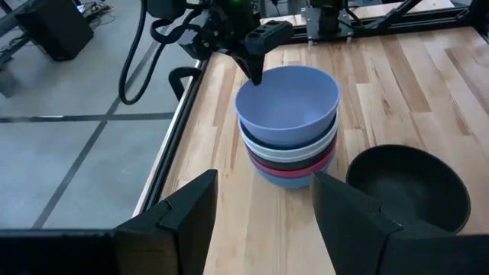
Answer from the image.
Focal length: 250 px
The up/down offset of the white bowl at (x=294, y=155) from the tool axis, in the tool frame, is 78 mm down.
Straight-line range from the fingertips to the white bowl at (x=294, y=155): 230 mm.
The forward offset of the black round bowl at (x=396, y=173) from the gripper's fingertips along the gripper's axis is 262 mm.
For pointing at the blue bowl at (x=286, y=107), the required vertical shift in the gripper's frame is down.
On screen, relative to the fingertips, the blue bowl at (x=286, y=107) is higher.
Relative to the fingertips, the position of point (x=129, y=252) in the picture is lower.
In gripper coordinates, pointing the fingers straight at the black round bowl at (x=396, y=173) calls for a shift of 233 mm to the right and 132 mm down.
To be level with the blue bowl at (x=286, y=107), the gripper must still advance 316 mm.
